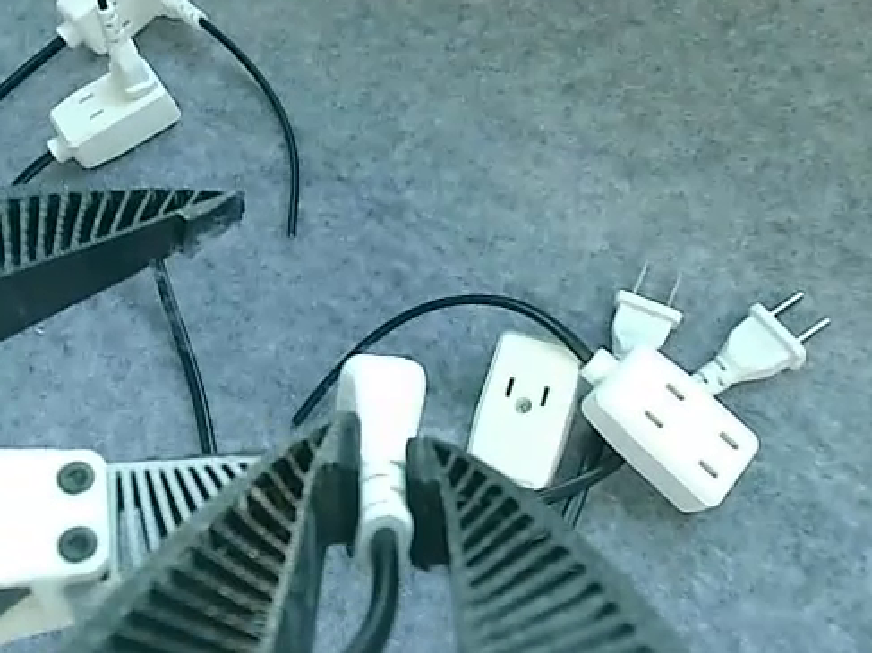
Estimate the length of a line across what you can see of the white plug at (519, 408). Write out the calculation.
Physical size ≈ 3.0 cm
Edge pixels: (480, 396), (570, 424)
Size in pixels = √((570 - 480)² + (424 - 396)²) = 94 px
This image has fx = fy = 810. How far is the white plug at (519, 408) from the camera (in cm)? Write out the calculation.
Depth = focal length × physical size / size in pixels = 810 × 3.0 / 94 = 25.9 cm
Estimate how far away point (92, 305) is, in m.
0.312
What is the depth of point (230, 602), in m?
0.089
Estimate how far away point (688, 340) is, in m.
0.280
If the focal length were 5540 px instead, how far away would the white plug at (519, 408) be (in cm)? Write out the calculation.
Depth = focal length × physical size / size in pixels = 5540 × 3.0 / 94 = 176.8 cm
